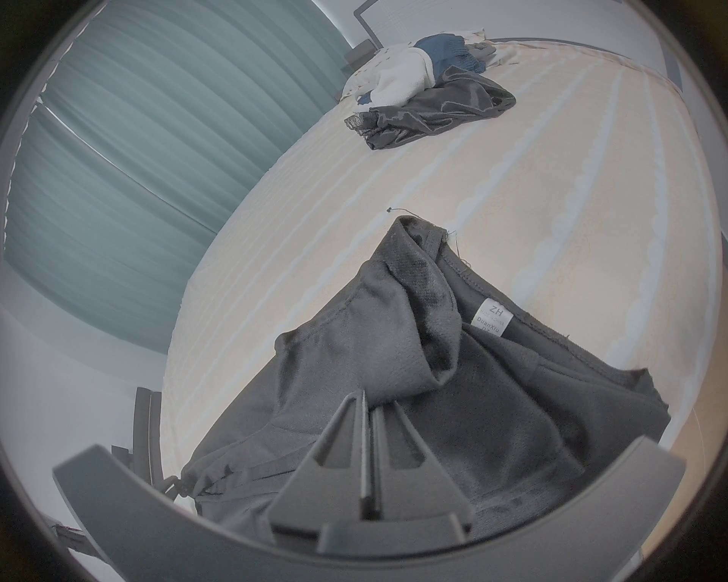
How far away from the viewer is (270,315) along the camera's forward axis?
0.250 m

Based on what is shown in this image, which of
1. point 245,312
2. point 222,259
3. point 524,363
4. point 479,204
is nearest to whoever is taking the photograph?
point 524,363

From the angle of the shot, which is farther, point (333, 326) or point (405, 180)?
point (405, 180)

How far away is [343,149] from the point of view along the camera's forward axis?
0.382 meters

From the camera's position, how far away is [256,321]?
26.6 centimetres

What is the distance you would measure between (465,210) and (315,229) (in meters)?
0.203

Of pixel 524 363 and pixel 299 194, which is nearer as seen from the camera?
pixel 524 363

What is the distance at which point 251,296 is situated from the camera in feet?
1.018

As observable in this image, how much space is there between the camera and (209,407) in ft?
0.874

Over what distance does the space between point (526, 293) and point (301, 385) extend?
0.598 feet

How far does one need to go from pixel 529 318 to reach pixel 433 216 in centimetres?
11.9

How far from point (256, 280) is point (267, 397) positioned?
217 millimetres

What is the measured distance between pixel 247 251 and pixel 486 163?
492 mm

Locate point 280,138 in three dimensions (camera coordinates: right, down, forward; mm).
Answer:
(-572, -1054, 1085)

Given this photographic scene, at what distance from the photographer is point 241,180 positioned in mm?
1134

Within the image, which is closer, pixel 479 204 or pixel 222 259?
pixel 479 204

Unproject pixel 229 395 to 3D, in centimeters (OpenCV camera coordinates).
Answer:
(-20.1, 15.7, 23.8)

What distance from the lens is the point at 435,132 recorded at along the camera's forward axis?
0.719ft

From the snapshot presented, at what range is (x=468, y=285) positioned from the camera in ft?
0.405

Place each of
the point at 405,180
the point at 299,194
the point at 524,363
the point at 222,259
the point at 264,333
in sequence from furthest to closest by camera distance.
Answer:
the point at 222,259 > the point at 299,194 > the point at 264,333 > the point at 405,180 > the point at 524,363

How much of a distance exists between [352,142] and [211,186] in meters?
1.296

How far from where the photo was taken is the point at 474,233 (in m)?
0.142

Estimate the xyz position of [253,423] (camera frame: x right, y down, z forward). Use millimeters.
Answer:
(-115, 138, 165)
